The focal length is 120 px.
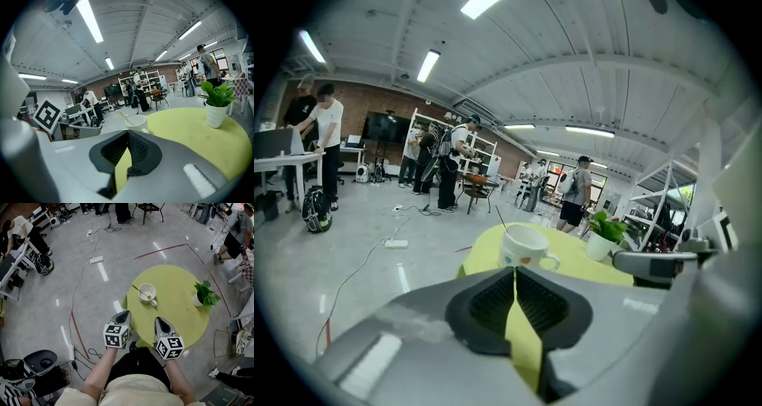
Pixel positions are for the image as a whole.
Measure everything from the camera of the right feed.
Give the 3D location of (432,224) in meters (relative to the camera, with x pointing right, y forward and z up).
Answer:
(-1.034, 1.442, -0.271)

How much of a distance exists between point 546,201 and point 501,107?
13.034 feet

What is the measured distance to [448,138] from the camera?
156.5 centimetres

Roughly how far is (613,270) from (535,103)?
11.450 feet

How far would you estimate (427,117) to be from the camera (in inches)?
93.71

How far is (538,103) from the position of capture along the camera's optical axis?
2423 millimetres

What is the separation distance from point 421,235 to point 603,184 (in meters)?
6.116

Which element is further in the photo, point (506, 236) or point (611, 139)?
point (611, 139)

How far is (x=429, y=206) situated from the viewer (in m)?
1.880

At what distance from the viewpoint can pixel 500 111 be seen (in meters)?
3.309

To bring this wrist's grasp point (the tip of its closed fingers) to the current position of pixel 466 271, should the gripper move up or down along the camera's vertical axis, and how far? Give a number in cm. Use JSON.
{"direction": "down", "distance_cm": 8.5}

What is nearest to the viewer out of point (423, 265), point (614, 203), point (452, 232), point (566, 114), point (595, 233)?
point (595, 233)

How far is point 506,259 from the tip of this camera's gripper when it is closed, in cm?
12.3

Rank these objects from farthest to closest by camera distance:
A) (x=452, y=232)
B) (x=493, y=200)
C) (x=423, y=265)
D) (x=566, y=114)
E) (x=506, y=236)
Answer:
(x=493, y=200) → (x=566, y=114) → (x=452, y=232) → (x=423, y=265) → (x=506, y=236)

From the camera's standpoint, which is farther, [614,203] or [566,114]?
[614,203]

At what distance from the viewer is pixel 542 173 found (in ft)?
10.732

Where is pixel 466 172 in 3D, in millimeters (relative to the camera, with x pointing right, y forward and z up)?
(-1466, 3907, 1110)

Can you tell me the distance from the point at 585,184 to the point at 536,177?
1.678m

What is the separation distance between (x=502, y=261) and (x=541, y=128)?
14.713 feet

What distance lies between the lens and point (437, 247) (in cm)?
111.7

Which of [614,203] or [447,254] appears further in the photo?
[614,203]

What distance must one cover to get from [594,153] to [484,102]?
410.9cm

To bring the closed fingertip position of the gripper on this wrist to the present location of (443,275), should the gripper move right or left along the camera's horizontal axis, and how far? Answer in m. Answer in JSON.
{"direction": "left", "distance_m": 0.564}

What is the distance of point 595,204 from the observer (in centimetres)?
470.7

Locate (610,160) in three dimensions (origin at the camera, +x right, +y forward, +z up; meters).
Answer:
(3.584, 3.417, 1.588)

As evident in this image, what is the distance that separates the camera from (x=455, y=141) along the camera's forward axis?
60.46 inches

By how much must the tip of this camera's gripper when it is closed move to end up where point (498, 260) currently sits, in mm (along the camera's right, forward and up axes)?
(-32, 137, -69)
